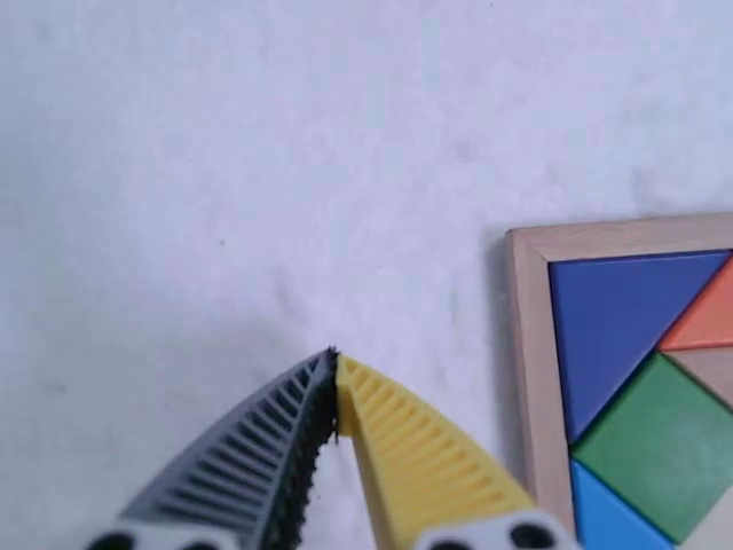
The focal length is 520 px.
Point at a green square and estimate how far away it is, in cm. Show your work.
Pixel: (660, 447)
Edge pixels: (614, 402), (722, 492)
Apparent size = √((722 − 614)² + (492 − 402)²) = 141 px
True size ≈ 3.6 cm
Distance = focal length × true size ÷ apparent size = 520 × 3.6 ÷ 141 = 13.3 cm
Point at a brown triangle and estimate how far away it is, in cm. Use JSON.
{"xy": [708, 366], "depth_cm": 13.7}
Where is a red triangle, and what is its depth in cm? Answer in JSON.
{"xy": [703, 325], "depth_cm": 13.7}
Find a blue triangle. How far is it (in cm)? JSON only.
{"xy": [614, 304], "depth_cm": 13.9}
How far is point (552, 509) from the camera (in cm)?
13.6
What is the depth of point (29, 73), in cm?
15.9
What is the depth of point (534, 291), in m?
0.14
